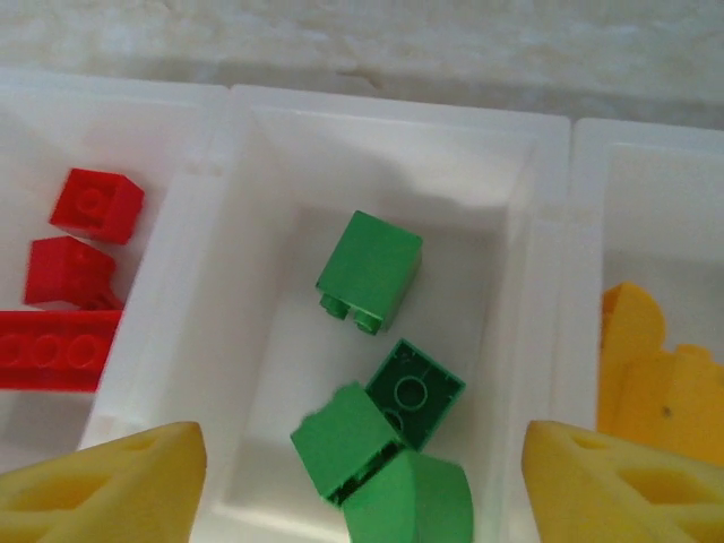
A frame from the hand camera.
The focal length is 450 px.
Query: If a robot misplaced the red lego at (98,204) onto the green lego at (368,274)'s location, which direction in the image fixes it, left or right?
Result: Left
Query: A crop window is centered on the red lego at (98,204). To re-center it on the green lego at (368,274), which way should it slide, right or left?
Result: Right
